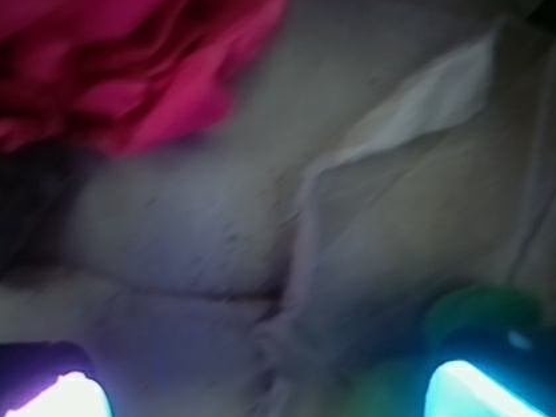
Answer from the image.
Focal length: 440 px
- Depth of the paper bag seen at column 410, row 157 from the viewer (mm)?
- roughly 89 millimetres
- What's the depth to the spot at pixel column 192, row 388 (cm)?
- roughly 9.2 centimetres
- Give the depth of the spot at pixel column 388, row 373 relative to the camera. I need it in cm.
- roughly 9.6 centimetres
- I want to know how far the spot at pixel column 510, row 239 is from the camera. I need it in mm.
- roughly 94 millimetres
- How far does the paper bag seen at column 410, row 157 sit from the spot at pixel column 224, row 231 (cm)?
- roughly 4.0 centimetres
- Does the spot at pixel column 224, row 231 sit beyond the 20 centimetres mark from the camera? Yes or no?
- no
